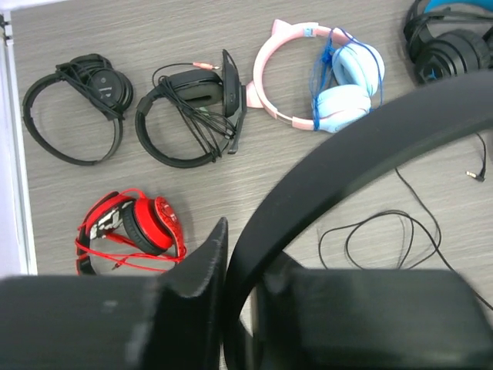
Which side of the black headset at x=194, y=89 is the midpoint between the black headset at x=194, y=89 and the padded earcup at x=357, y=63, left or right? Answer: right
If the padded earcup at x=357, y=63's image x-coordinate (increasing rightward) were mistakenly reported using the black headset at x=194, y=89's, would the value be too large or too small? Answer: too small
